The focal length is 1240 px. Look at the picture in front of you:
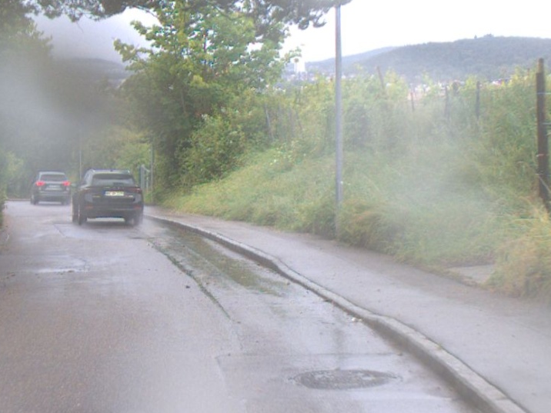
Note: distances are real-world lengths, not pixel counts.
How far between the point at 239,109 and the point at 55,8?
22023mm

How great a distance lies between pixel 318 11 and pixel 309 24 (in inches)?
25.5

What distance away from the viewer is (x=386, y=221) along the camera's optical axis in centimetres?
1911

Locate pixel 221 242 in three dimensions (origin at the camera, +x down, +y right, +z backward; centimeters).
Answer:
(70, -112, -2539)

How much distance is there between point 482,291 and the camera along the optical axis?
1357cm

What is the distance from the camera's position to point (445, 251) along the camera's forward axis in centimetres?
1685

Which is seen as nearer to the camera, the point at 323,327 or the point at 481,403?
the point at 481,403

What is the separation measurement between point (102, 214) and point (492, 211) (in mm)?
16444

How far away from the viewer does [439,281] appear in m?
14.8

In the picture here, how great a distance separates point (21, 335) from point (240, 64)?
35.2 metres

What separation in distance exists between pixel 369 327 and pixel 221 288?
4.68m

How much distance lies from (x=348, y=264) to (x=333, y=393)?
31.4 feet

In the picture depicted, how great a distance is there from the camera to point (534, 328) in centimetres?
1020

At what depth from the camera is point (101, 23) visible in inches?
810

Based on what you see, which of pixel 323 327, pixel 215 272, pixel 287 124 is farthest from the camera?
pixel 287 124

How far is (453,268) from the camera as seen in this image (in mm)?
16014

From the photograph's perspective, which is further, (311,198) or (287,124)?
(287,124)

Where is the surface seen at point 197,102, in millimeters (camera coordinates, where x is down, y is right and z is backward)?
(-3660, -2881, -45670)

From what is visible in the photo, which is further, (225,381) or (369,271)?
(369,271)

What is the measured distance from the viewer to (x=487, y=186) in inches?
725

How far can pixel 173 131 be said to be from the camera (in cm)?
4610

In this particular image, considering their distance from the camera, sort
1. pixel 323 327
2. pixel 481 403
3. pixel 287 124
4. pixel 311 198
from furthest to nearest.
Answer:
pixel 287 124, pixel 311 198, pixel 323 327, pixel 481 403

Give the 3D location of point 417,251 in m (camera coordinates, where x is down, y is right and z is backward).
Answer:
(0.59, 1.98, -17.59)
